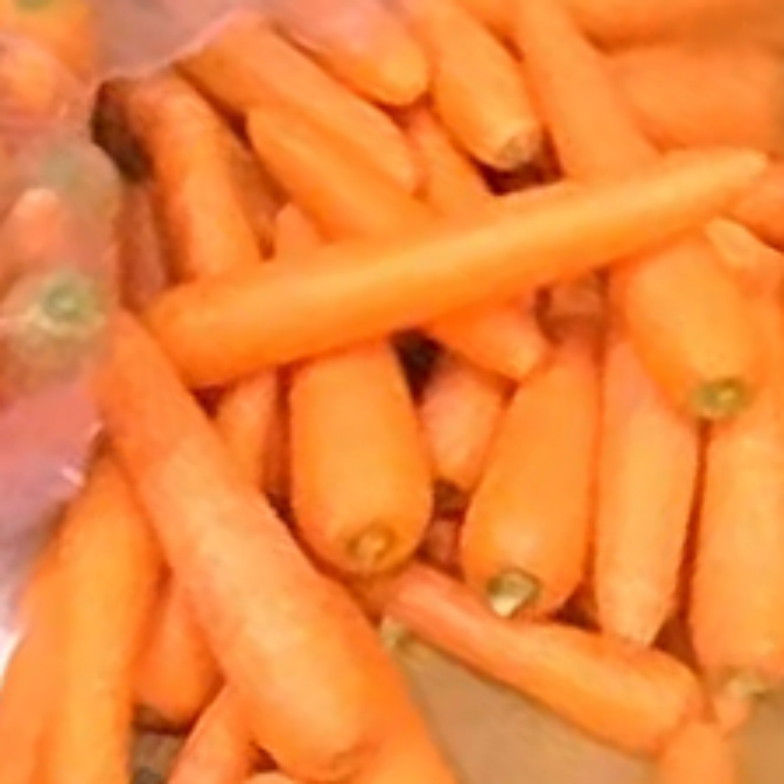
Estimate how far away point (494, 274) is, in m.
0.694
